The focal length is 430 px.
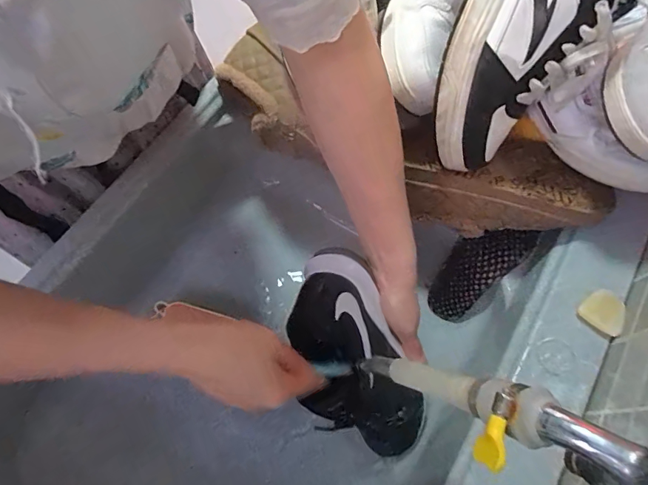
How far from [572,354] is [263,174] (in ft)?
1.474

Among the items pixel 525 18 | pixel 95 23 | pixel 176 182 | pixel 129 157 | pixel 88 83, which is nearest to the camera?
pixel 95 23

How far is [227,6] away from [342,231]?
0.399 metres

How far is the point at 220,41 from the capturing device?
696mm

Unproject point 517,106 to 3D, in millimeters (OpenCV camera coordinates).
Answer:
(181, -127, 401)

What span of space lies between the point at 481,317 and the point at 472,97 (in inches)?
11.73

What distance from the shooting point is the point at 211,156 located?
23.66 inches

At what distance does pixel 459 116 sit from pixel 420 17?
10.8cm

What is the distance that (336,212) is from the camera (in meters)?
0.664

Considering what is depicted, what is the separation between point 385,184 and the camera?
1.254 feet

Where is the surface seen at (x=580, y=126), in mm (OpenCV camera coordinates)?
(254, -115, 425)

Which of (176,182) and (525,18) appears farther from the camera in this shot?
(176,182)

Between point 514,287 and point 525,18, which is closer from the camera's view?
point 525,18

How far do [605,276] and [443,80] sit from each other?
0.886ft

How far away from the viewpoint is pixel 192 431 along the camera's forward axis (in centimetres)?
56.6

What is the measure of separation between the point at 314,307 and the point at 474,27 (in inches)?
11.64

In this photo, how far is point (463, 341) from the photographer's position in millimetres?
586

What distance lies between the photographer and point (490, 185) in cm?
46.0

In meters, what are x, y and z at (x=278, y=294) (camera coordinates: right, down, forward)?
(-0.070, 0.080, 0.659)

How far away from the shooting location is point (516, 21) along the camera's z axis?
35.9 cm

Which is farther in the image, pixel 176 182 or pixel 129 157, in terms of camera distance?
pixel 176 182

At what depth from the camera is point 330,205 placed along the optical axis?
0.663m

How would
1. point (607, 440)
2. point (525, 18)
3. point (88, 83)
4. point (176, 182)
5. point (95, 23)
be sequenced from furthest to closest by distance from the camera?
point (176, 182)
point (525, 18)
point (88, 83)
point (95, 23)
point (607, 440)
